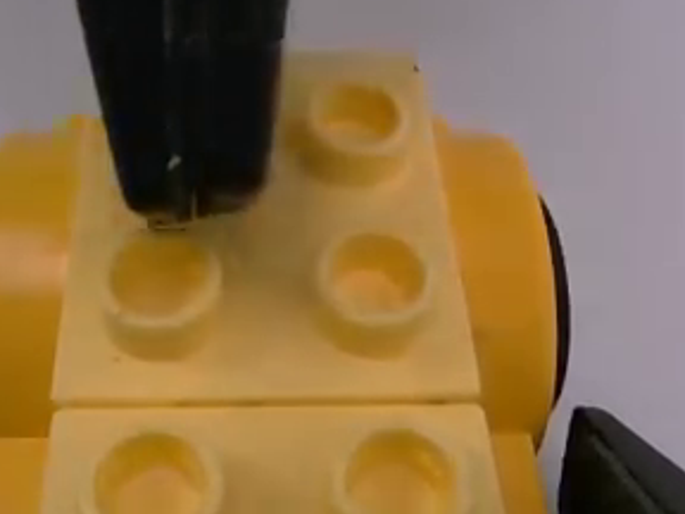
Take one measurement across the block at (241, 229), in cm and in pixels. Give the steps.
Physical size ≈ 3.3 cm
Endpoints: (72, 232), (448, 227)
Size in pixels = √((448 − 72)² + (232 − 227)²) = 376 px
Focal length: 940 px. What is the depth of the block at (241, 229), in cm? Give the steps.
Depth = focal length × physical size / size in pixels = 940 × 3.3 / 376 = 8.2 cm
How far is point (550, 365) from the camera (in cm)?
9.0
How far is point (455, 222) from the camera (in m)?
0.09
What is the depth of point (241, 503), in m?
0.07
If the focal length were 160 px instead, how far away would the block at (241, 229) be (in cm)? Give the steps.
Depth = focal length × physical size / size in pixels = 160 × 3.3 / 376 = 1.4 cm
